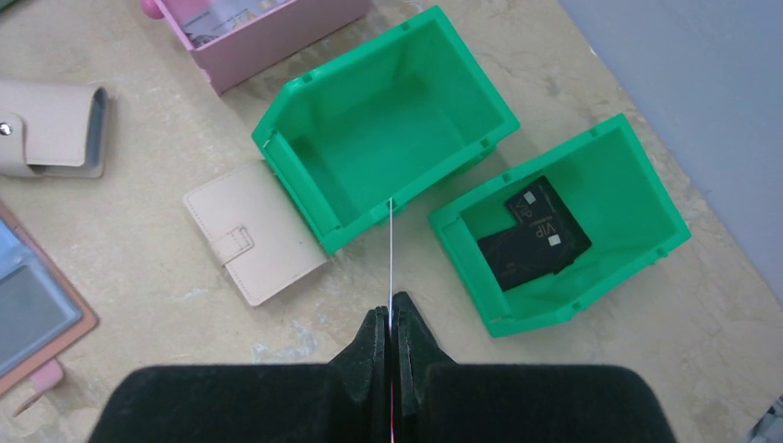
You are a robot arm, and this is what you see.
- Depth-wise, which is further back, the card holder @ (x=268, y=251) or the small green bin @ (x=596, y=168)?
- The small green bin
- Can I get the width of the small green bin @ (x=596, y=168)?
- About 119 mm
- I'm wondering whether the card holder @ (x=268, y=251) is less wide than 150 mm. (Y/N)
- Y
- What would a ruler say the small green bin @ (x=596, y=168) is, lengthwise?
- About 185 mm
